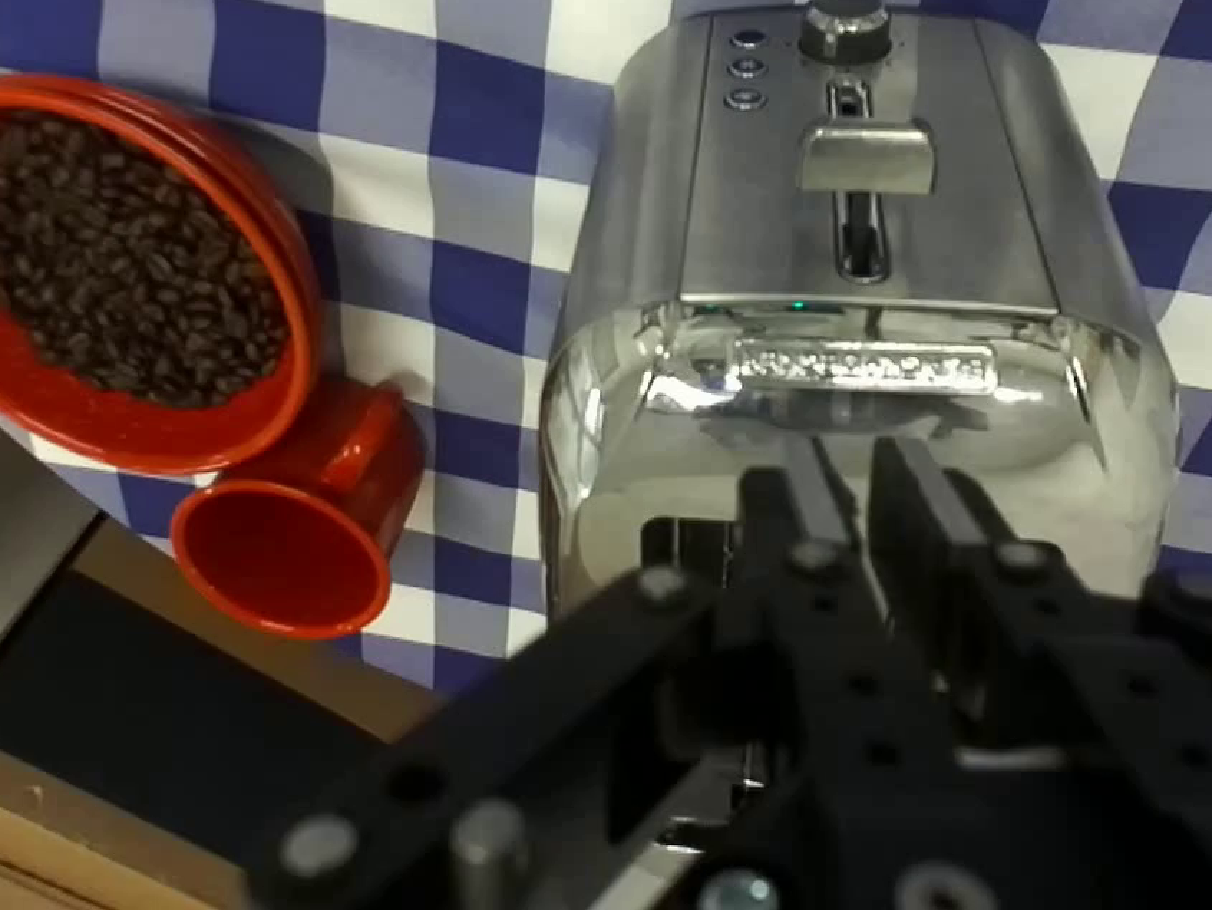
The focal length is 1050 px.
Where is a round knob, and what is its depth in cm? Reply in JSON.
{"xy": [848, 17], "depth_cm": 29.7}
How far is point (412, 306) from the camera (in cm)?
44.4
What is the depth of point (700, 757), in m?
0.124
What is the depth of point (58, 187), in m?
0.395
